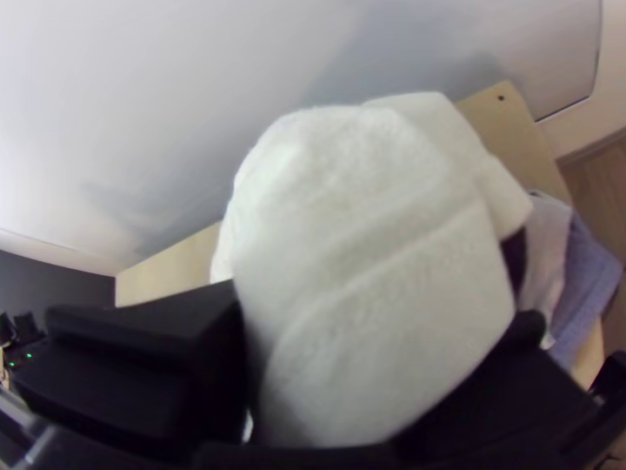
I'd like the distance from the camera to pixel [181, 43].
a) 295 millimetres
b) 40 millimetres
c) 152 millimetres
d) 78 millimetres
a

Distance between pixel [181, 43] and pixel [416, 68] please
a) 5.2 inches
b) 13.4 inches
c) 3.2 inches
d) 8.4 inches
b

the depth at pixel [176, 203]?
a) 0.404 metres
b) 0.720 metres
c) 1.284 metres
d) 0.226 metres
b

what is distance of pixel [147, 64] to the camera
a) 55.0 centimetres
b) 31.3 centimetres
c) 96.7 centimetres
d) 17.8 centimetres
b

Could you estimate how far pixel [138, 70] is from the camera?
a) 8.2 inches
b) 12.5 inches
b

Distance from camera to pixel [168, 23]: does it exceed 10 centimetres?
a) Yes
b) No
a

